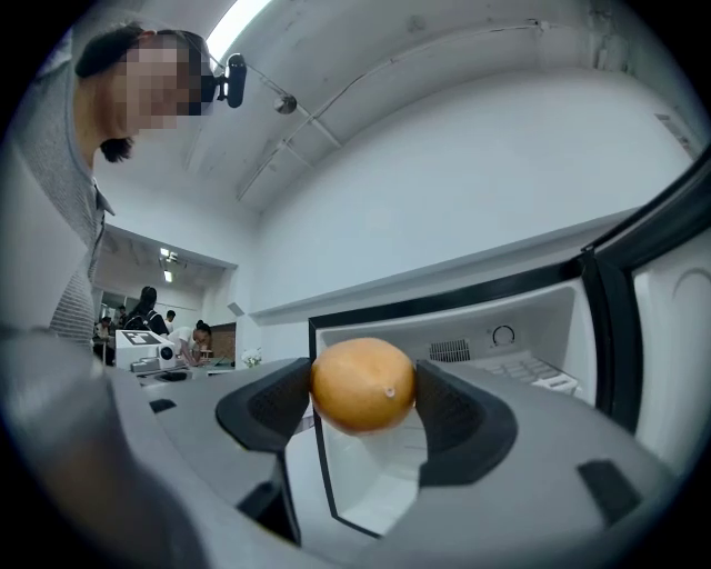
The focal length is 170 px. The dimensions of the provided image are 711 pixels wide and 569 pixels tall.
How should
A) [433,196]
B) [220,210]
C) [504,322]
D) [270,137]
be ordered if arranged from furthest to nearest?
1. [220,210]
2. [270,137]
3. [433,196]
4. [504,322]

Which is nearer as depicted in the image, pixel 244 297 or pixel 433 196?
pixel 433 196

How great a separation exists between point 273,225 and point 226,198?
3.644ft

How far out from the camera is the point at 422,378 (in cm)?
8.1

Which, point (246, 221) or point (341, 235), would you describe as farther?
point (246, 221)

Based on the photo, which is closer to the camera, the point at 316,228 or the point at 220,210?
the point at 316,228

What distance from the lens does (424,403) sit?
75mm

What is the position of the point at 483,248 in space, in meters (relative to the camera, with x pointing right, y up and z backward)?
(0.610, 0.163, -0.705)

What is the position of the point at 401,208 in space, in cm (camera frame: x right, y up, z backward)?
(27.6, 48.0, -103.1)

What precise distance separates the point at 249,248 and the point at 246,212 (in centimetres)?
67.1

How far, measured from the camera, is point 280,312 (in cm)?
176.4

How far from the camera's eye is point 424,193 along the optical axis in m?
0.943

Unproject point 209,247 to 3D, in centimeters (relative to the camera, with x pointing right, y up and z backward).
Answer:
(-207.2, 47.4, -183.9)

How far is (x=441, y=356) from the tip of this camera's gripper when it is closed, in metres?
0.326

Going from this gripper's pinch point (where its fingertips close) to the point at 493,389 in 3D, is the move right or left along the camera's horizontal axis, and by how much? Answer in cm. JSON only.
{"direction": "right", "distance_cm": 5.5}

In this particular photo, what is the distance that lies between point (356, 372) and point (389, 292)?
104.8 cm

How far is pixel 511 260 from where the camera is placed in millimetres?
700

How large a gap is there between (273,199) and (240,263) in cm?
120.3

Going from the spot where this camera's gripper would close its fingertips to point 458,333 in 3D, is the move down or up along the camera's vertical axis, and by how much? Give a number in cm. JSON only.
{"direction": "down", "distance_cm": 6.1}

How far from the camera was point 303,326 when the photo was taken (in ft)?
4.946

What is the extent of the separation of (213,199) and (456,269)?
324.2cm

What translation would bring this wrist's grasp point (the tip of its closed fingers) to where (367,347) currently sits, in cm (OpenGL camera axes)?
(1.1, 1.5, 1.4)

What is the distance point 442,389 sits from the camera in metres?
0.062

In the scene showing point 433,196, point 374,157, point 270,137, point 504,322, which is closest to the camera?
point 504,322

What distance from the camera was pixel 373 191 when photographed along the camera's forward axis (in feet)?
3.946

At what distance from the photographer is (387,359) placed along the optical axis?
8.5cm

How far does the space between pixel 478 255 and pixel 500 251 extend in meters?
0.126
